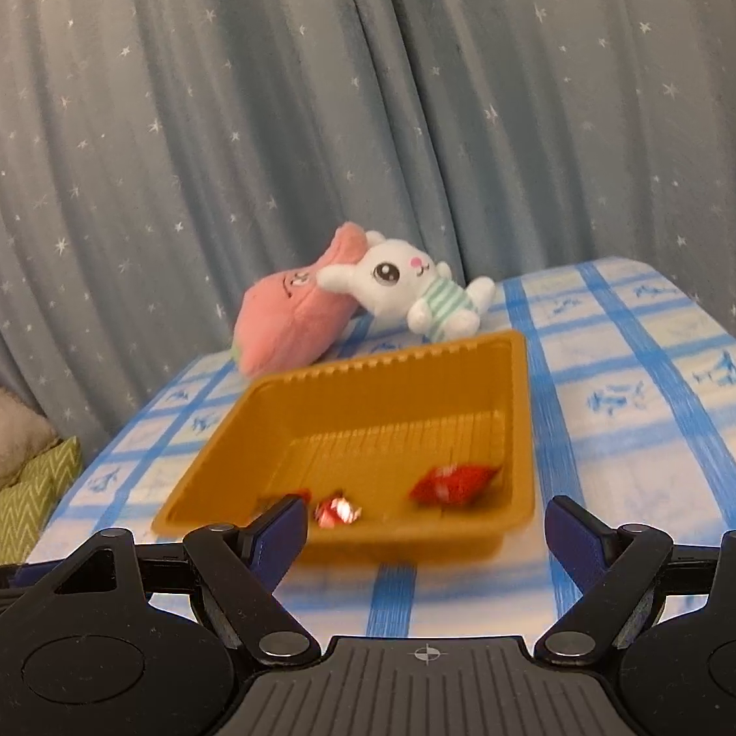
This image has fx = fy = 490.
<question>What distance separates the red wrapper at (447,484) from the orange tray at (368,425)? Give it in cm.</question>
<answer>Around 14.8 centimetres</answer>
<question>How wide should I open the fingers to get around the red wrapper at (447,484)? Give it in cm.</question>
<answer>Around 2.8 centimetres</answer>
